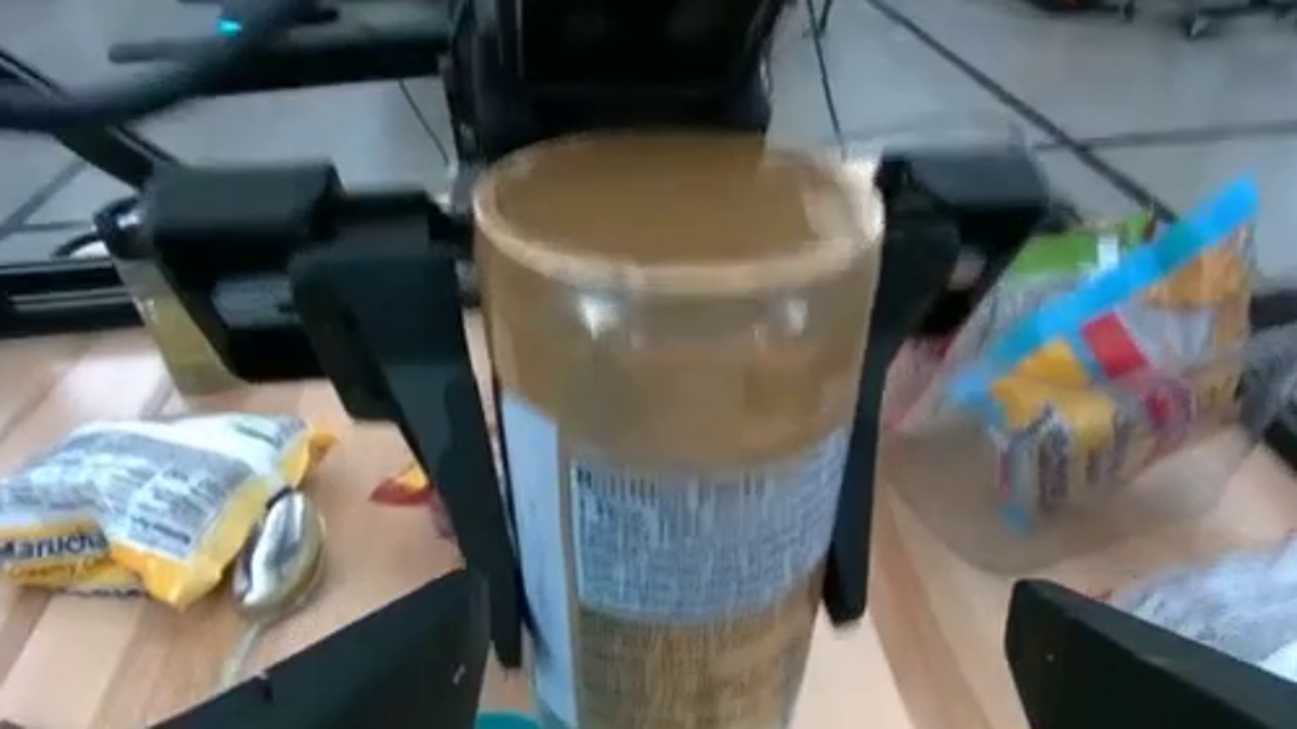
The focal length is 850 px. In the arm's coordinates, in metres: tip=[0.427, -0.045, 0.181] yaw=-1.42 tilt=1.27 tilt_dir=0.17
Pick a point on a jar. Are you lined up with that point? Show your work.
Jar: at (673, 451)
Going straight down, the gripper lands: below the picture
Offset right in the picture ≈ -0.011 m
Offset up in the picture ≈ 0.016 m
Picture right, in the arm's axes = (cos(yaw), sin(yaw)) = (cos(-1.42), sin(-1.42)) = (0.150, -0.989)
Picture up, in the arm's axes = (-sin(yaw), cos(yaw)) = (0.989, 0.150)
Move = offset right · picture right + offset up · picture up = -0.011 · (0.150, -0.989) + 0.016 · (0.989, 0.150) = (0.014, 0.013) m
Goal = tip + move = (0.427, -0.045) + (0.014, 0.013) = (0.441, -0.032) m
Distance to move = √(0.014² + 0.013²) = 0.019 m
Lined up (within 0.02 m)? 0.019 < 0.02, so yes
